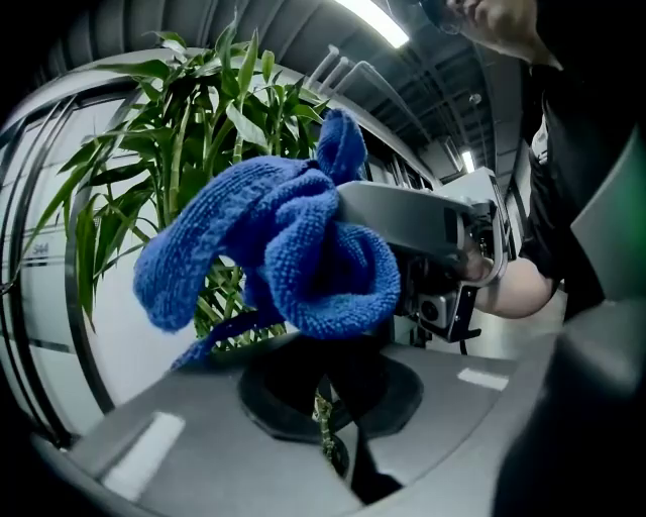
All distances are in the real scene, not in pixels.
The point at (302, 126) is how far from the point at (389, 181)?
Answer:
The estimated distance from the point at (302, 126) to the point at (389, 181) is 170.0 centimeters.
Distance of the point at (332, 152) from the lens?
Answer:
The point at (332, 152) appears at a camera distance of 8.7 centimeters.
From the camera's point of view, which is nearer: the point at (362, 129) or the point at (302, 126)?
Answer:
Between the point at (302, 126) and the point at (362, 129), the nearer to the camera turns out to be the point at (302, 126).
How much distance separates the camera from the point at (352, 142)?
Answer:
The camera is separated from the point at (352, 142) by 8.0 centimeters.
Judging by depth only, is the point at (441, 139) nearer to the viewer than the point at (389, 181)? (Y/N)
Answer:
N
